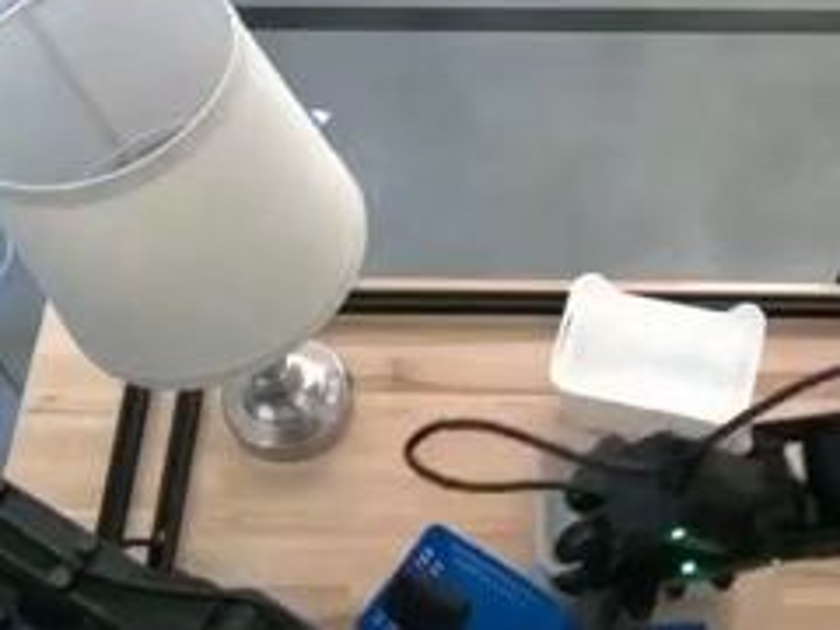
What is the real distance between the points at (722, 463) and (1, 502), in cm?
41.1
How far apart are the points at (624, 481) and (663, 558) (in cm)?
9.3
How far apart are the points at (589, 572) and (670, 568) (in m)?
0.056
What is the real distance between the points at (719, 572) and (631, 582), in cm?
6.0
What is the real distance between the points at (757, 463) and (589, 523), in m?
0.114
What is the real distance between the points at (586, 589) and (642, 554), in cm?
4.5
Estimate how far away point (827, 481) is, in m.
0.626
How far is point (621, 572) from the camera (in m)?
0.728
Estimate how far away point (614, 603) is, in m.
0.698
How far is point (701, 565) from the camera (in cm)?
69.6
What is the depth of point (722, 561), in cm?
68.6
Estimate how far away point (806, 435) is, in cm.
64.9
